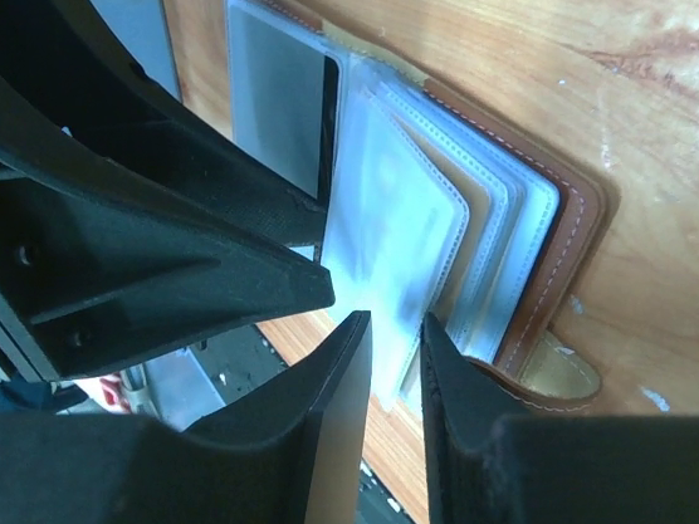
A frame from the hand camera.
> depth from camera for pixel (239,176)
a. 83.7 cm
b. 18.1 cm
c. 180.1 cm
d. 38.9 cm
b. 18.1 cm
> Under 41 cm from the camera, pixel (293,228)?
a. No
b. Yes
b. Yes
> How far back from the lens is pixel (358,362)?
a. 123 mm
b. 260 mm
a. 123 mm
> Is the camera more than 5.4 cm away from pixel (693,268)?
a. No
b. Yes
b. Yes
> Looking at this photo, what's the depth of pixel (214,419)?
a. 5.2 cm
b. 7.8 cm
b. 7.8 cm
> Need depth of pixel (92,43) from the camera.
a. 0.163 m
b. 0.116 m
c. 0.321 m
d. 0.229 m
a. 0.163 m
